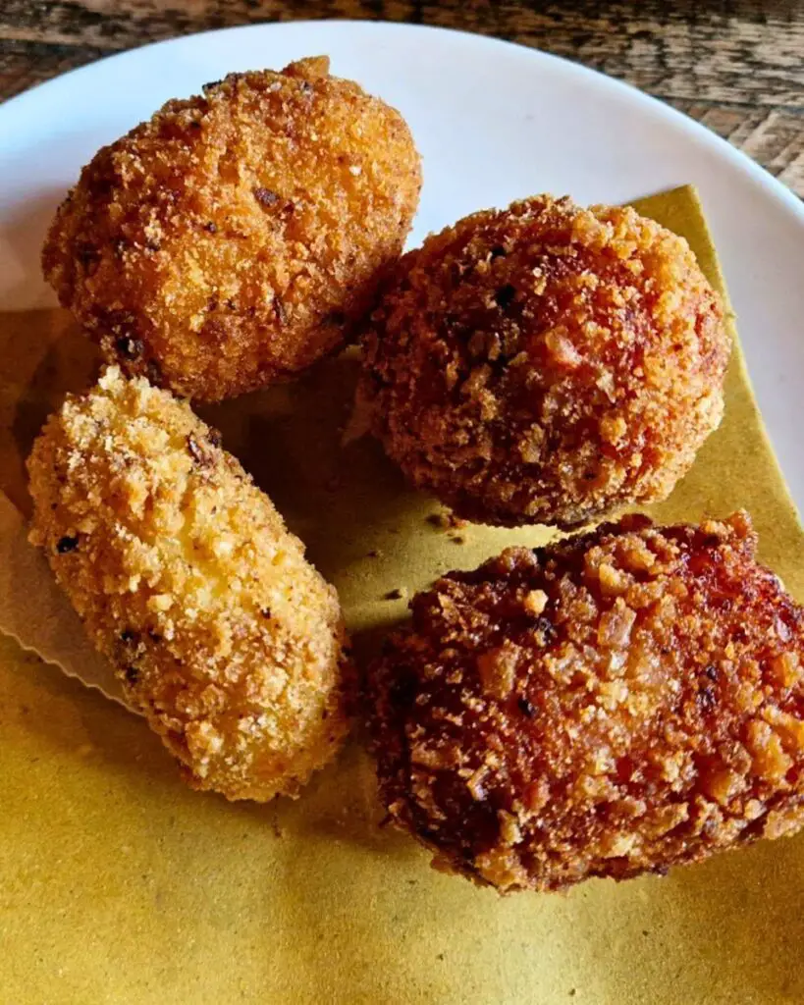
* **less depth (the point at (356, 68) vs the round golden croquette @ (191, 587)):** the round golden croquette @ (191, 587)
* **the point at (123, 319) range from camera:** 26.7 centimeters
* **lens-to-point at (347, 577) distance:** 30.1 centimeters
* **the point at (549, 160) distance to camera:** 31.8 centimeters
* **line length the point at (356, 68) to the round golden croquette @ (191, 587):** 12.0 centimeters
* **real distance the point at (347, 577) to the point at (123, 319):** 6.9 centimeters
